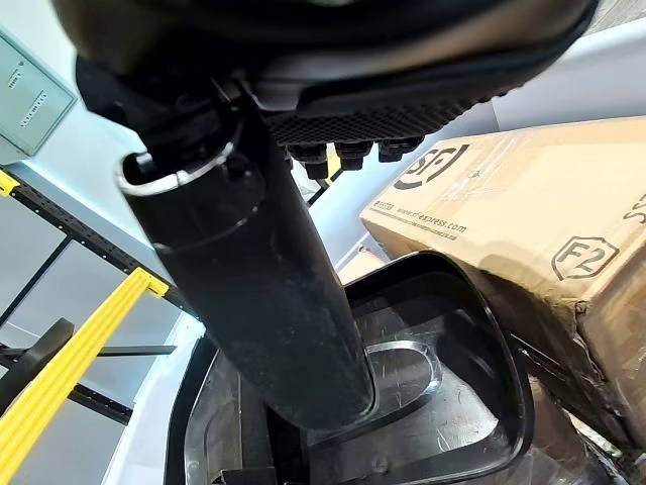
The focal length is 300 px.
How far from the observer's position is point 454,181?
10.30 inches

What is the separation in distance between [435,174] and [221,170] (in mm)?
274

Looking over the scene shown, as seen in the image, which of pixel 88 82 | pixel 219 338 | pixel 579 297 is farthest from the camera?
pixel 579 297

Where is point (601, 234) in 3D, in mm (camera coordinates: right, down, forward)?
(138, -9, 150)

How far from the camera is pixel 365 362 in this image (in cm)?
8.7

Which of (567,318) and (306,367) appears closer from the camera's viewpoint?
(306,367)

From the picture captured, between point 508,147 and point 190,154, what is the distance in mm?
262

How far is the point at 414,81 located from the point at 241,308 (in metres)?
0.052

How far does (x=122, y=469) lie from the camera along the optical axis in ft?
1.096

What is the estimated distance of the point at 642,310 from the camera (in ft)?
0.485

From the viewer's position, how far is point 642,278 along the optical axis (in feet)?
0.460

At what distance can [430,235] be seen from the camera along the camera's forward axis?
23.7cm

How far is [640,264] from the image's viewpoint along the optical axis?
13.7 cm

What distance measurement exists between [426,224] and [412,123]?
198 mm

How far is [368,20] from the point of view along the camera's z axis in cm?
4.2

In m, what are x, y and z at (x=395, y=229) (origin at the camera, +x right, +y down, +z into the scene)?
(0.066, -0.021, 0.273)

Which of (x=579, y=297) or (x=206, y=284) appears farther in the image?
(x=579, y=297)

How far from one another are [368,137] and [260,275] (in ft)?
0.129

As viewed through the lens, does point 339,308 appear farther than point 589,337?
No

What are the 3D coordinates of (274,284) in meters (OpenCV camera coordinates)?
(-0.010, 0.006, 0.062)

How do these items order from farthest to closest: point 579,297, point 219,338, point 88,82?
point 579,297 → point 219,338 → point 88,82

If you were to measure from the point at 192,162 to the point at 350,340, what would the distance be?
2.18 inches

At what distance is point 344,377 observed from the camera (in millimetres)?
80
